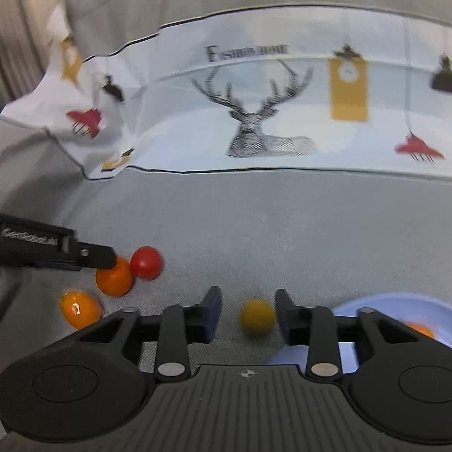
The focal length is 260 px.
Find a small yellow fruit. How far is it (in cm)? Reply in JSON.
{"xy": [257, 314], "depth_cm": 18.7}
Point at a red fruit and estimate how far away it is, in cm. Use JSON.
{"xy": [147, 264], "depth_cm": 22.5}
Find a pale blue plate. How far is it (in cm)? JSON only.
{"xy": [451, 325], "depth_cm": 14.3}
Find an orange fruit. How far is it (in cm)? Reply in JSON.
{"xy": [114, 281], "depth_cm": 20.9}
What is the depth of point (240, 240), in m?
0.250
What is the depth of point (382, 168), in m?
0.283
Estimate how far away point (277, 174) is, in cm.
30.2
